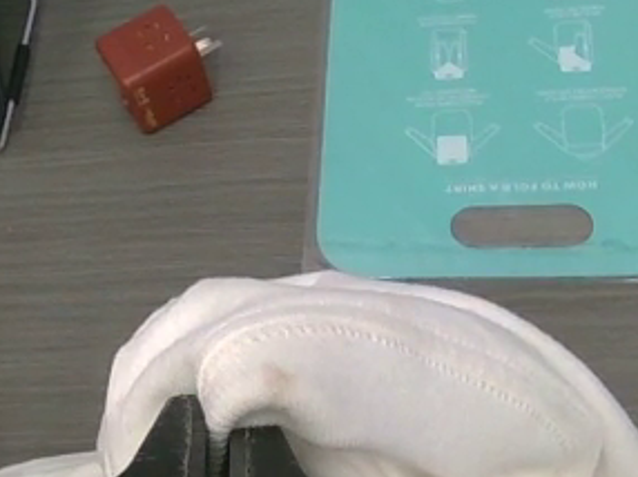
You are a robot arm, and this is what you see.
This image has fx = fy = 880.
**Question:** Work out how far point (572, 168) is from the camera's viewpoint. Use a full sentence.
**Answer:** The z-distance from the camera to point (572, 168) is 567 millimetres.

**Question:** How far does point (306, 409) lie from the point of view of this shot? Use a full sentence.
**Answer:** The range from the camera to point (306, 409) is 130 millimetres.

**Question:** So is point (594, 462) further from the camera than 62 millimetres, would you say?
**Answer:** Yes.

